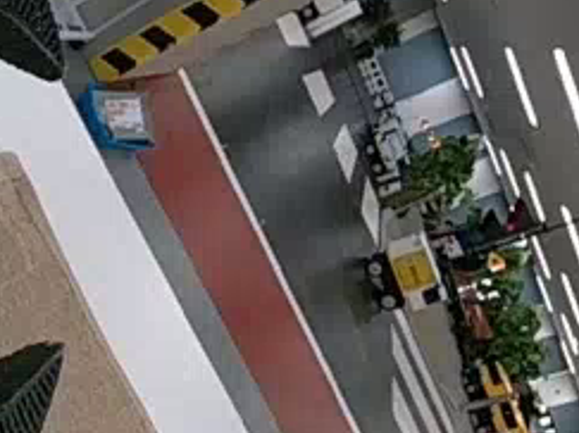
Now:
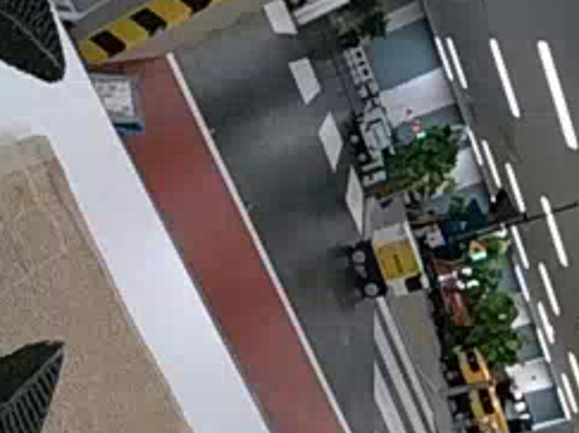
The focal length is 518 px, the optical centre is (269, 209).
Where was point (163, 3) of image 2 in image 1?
[172, 20]
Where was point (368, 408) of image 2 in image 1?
[386, 424]
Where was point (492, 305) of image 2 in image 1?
[513, 317]
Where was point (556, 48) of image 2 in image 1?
[573, 56]
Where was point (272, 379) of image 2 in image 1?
[287, 395]
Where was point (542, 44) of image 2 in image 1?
[558, 51]
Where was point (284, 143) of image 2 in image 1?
[298, 156]
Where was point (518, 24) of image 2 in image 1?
[533, 31]
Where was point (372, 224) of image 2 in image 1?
[388, 236]
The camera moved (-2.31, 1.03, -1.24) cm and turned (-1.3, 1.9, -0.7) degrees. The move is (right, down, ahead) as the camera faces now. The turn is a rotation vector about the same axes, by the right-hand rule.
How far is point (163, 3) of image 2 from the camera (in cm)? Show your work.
Same point in image 1: (172, 20)
Lens distortion: small
With the camera's turn undone = (172, 20) rotated by (1.3, -1.9, 0.7) degrees = (156, 4)
Shift in x = 156 - 163 = -7 px, too small to triangulate
Estimated depth ≈ 187.1 cm
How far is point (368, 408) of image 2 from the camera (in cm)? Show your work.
Same point in image 1: (386, 424)
Lens distortion: small
With the camera's turn undone = (386, 424) rotated by (1.3, -1.9, 0.7) degrees = (365, 410)
Shift in x = 365 - 368 = -3 px, too small to triangulate
Estimated depth ≈ 409.3 cm
